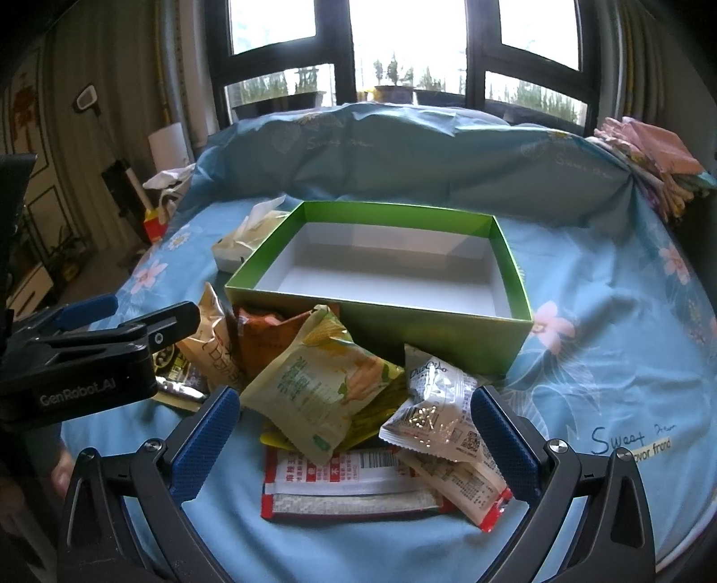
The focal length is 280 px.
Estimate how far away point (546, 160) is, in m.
0.44
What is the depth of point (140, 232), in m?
1.03
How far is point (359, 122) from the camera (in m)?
0.52
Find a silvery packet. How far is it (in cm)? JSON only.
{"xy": [434, 412], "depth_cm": 15.9}
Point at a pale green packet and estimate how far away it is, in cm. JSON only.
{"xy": [323, 385], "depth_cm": 18.3}
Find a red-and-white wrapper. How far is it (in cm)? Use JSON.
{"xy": [340, 484], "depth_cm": 16.4}
